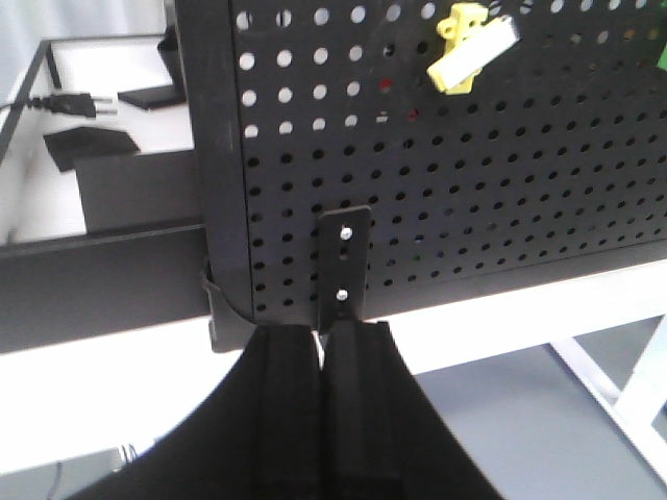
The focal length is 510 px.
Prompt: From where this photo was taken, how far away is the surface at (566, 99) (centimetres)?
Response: The camera is 26.9 centimetres from the surface at (566, 99).

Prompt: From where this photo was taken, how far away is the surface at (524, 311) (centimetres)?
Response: The camera is 35.0 centimetres from the surface at (524, 311).

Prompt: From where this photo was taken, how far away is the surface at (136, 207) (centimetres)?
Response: The camera is 28.6 centimetres from the surface at (136, 207).

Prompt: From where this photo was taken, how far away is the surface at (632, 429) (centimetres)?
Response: The camera is 121.4 centimetres from the surface at (632, 429).

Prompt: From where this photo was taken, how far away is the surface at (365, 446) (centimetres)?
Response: The camera is 7.1 centimetres from the surface at (365, 446).

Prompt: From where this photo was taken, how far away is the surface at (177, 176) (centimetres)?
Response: The camera is 29.3 centimetres from the surface at (177, 176).

